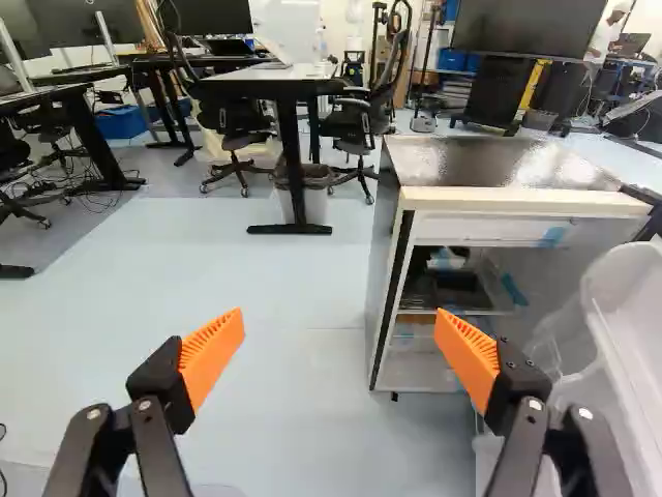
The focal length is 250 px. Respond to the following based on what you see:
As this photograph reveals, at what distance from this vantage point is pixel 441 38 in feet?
12.08

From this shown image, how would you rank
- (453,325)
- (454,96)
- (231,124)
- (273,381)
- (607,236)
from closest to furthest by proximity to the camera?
(453,325)
(607,236)
(273,381)
(231,124)
(454,96)

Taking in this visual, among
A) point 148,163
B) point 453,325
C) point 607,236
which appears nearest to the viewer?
point 453,325

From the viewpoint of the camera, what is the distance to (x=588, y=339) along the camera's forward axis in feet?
1.57

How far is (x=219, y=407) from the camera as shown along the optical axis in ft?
2.90

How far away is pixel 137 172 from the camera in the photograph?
8.300 feet

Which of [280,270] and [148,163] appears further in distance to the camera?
[148,163]

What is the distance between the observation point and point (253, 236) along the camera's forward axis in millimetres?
1652

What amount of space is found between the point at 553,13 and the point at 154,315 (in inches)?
177.73

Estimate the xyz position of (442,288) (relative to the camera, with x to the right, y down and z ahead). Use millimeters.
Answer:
(347, 101, 847)

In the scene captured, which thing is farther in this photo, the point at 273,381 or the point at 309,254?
the point at 309,254

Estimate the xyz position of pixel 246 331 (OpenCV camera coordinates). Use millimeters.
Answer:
(-426, 329, 1113)

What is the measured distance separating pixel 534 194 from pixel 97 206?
9.356 feet

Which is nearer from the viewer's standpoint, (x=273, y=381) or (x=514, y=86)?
(x=273, y=381)

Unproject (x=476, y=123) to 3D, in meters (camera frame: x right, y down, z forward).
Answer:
(2.051, -2.049, 3.715)

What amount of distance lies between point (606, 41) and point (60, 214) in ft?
25.07

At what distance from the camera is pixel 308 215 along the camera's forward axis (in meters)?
1.62

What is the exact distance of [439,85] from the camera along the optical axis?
13.923 ft

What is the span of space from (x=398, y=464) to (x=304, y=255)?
1.07 m

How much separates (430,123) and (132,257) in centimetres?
386.5

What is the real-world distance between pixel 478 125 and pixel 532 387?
4.89 meters

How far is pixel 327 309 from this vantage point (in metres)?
1.21

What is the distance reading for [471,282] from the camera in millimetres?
882
